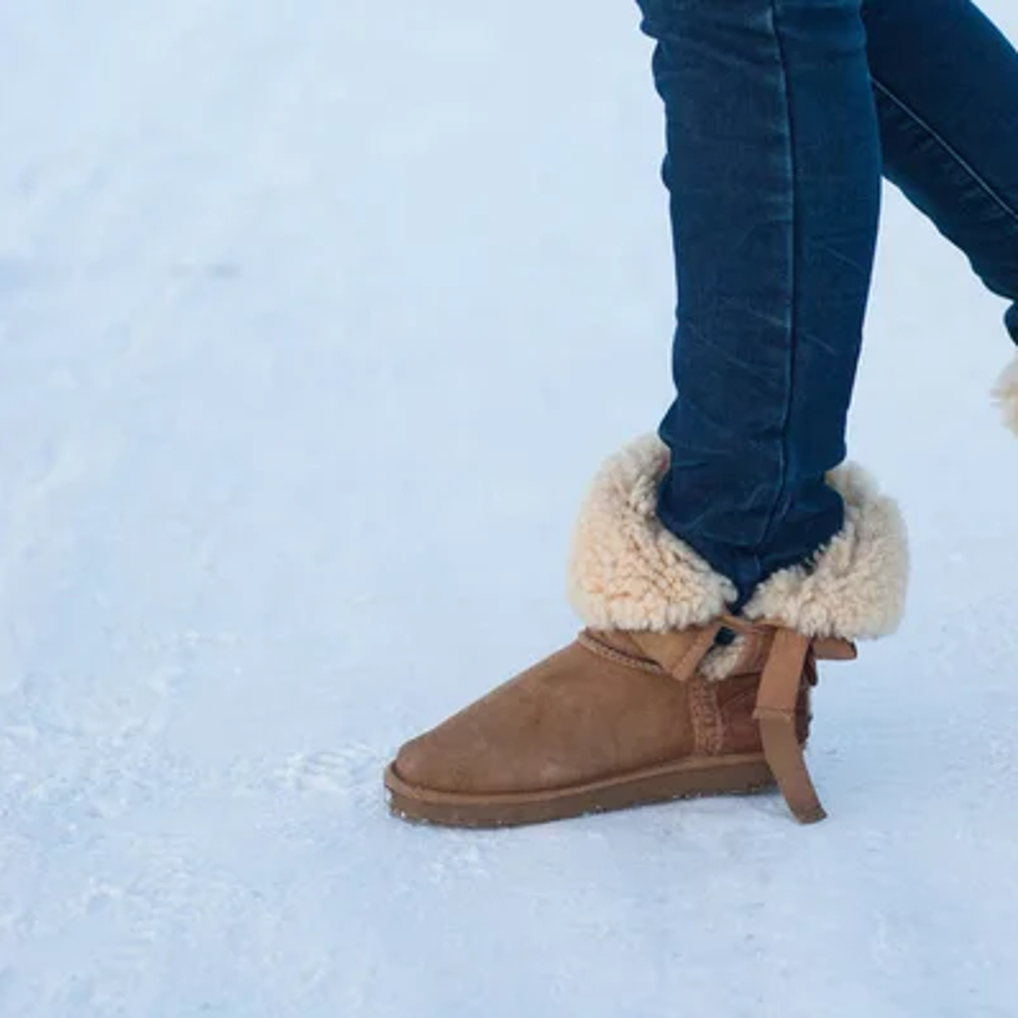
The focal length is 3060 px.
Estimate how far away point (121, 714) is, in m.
2.020
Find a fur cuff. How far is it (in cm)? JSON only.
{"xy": [696, 594], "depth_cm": 184.4}
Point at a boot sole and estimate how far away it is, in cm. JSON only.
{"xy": [581, 796], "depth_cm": 188.5}
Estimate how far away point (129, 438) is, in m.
2.525
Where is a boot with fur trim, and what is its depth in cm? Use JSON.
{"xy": [663, 668], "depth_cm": 188.9}
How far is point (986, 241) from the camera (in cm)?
193.3
